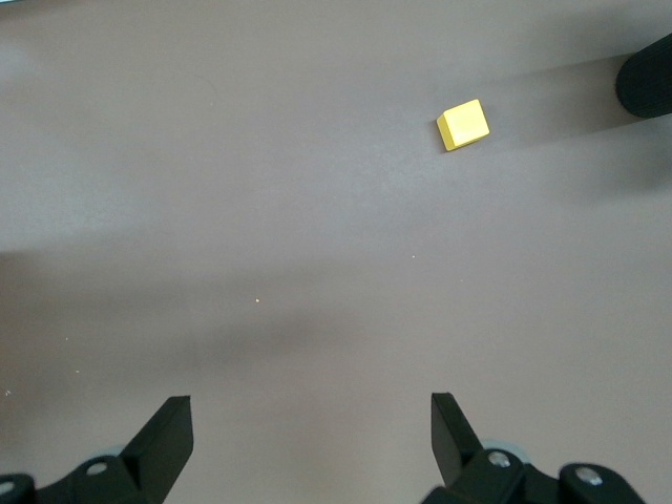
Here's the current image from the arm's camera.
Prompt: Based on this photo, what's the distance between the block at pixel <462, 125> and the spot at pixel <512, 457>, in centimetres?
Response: The distance is about 50.9 cm.

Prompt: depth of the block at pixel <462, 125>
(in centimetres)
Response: About 54.4 cm.

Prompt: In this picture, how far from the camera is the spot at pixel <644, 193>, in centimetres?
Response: Roughly 59.1 cm from the viewpoint.

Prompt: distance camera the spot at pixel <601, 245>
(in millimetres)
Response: Close to 601 mm.

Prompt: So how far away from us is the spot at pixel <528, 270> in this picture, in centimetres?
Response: Estimated at 60.8 cm.

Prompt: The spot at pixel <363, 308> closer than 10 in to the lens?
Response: No

